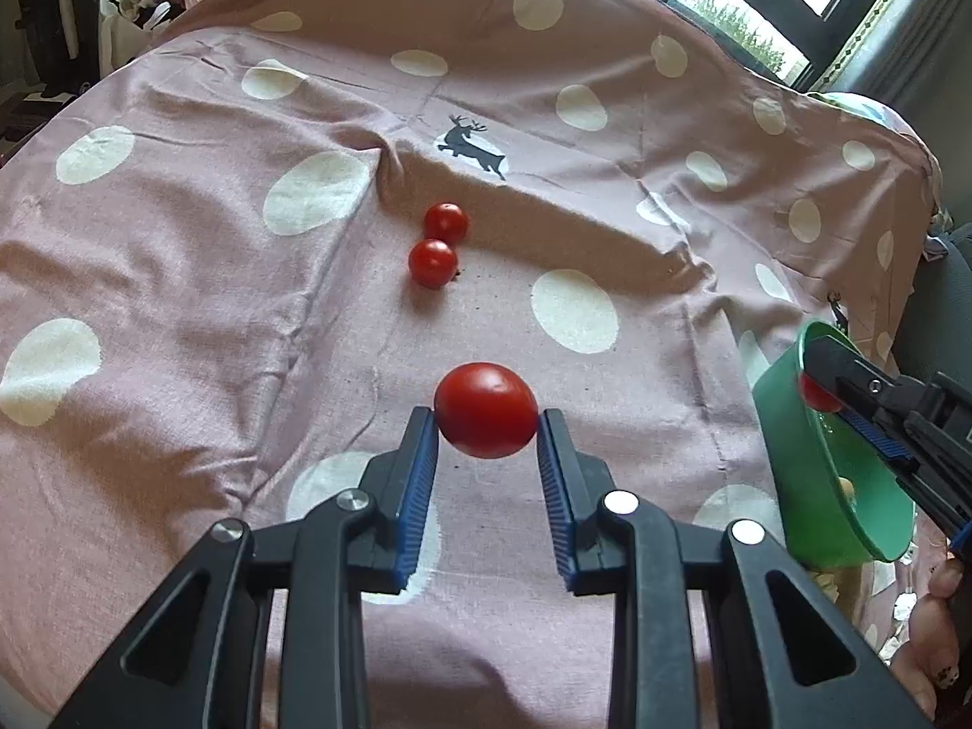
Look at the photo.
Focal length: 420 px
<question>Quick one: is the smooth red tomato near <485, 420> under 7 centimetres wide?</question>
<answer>yes</answer>
